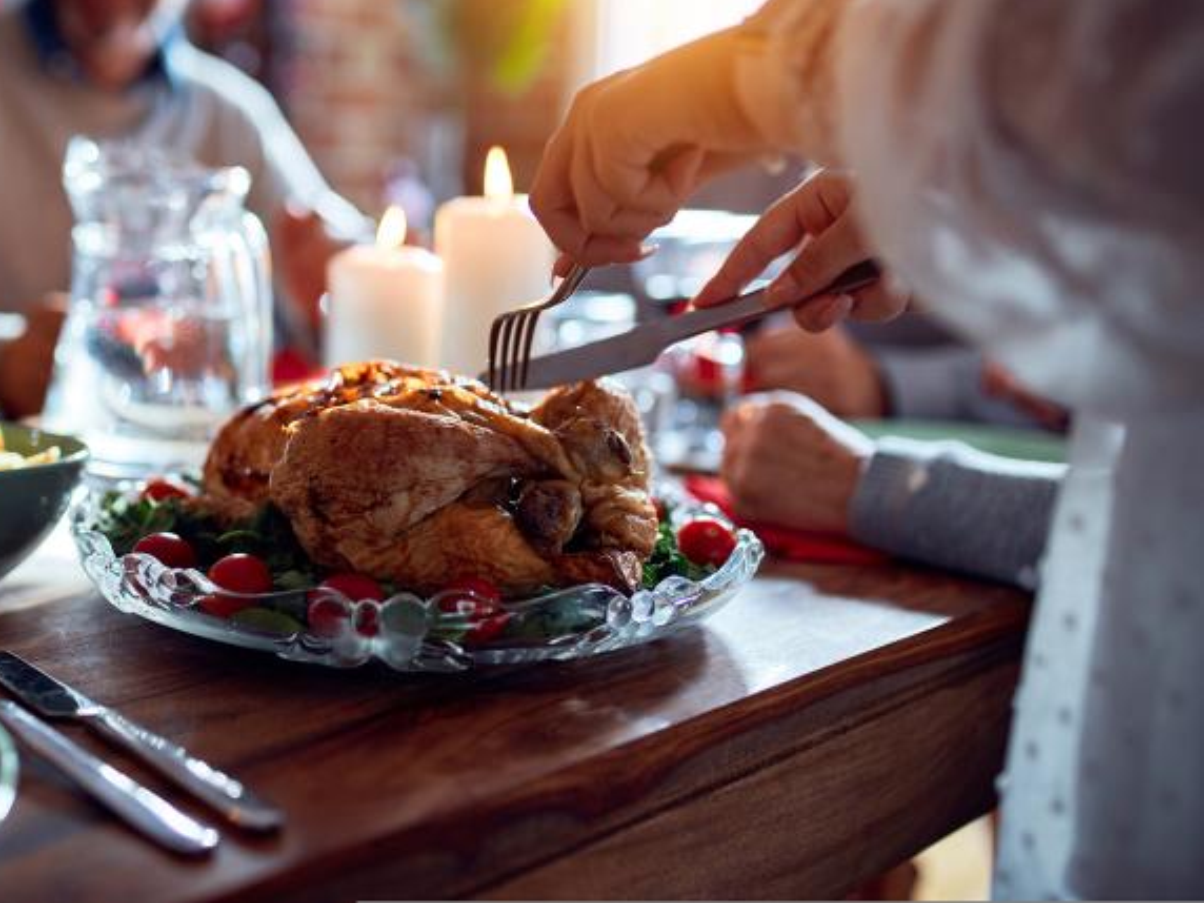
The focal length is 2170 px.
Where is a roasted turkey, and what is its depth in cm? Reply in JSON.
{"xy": [445, 476], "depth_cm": 104.2}
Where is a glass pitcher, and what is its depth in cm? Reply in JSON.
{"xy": [158, 310], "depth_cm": 156.5}
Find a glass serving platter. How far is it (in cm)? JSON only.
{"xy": [407, 611], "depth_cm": 99.3}
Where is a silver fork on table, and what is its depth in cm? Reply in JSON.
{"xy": [49, 744], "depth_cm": 93.9}
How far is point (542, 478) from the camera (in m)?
1.082
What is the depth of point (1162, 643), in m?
1.032
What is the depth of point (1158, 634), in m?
1.033
